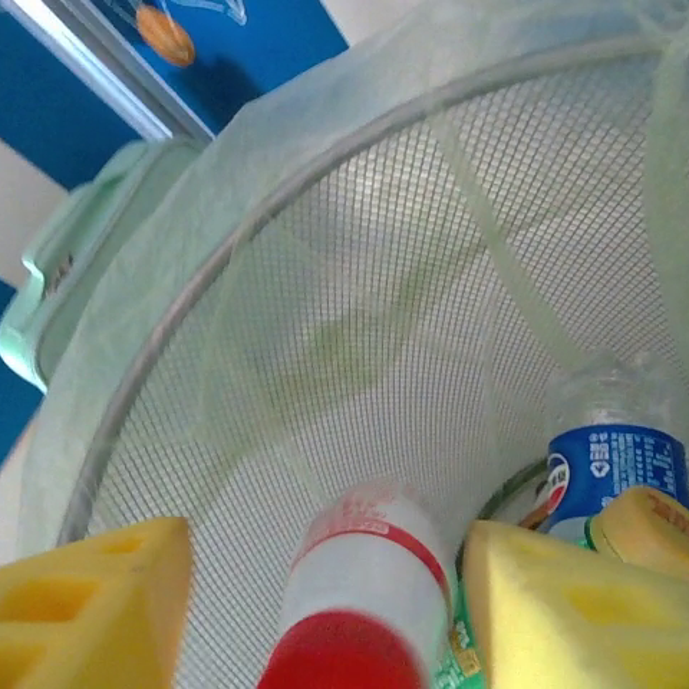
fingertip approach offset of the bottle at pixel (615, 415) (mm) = 139
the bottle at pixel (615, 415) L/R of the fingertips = right
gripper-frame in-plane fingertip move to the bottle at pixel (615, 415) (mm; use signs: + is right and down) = [126, 66]
